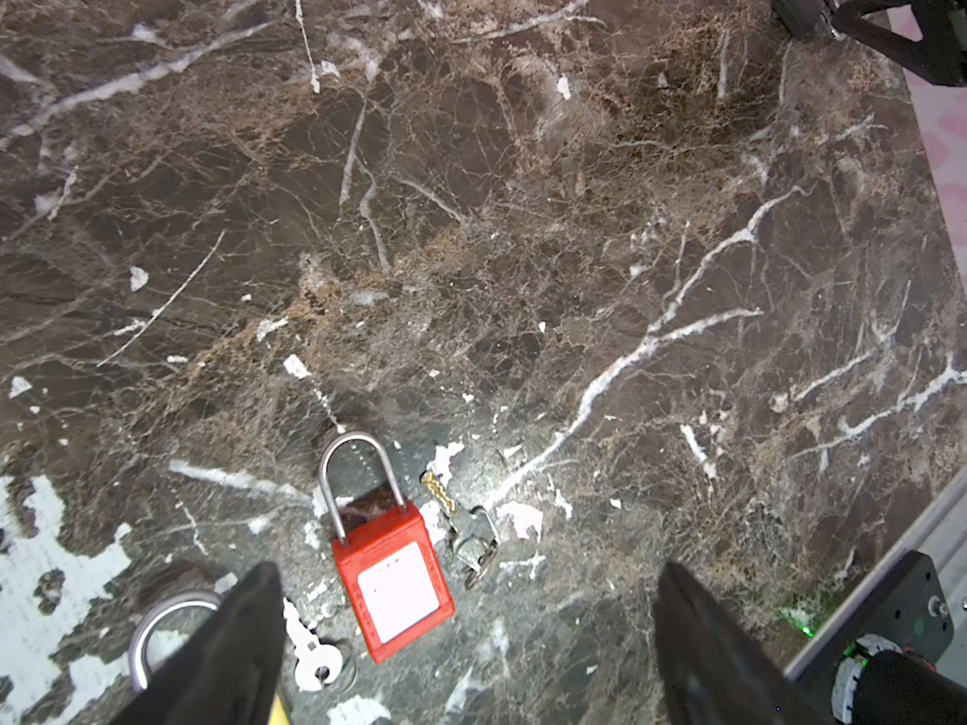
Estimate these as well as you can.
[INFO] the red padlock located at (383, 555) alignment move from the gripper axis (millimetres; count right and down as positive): -31, 101
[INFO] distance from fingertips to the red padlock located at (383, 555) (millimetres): 137
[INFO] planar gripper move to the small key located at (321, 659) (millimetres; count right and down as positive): -59, 144
